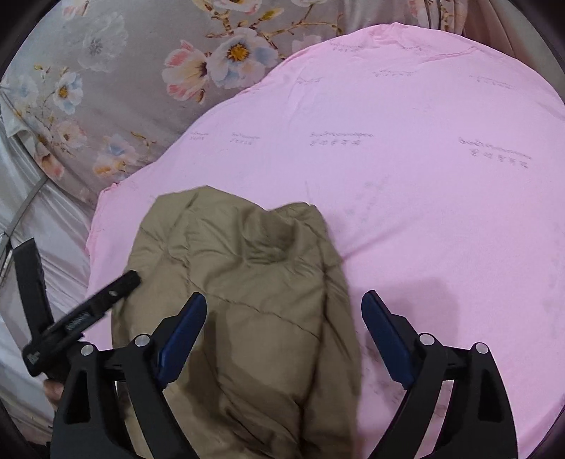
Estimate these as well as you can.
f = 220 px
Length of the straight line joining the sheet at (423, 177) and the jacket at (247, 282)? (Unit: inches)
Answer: roughly 7.4 inches
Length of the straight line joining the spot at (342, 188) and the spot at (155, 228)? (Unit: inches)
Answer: roughly 8.2 inches
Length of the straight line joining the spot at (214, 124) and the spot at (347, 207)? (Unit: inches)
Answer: roughly 20.9 inches
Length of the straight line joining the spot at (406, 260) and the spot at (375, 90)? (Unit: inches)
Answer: roughly 12.6 inches
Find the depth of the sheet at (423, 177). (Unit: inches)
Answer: roughly 7.0 inches
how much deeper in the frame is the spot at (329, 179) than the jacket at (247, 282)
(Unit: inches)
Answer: roughly 3.8 inches
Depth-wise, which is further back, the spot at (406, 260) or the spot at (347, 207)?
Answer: the spot at (347, 207)
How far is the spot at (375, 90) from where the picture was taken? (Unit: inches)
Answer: roughly 11.8 inches
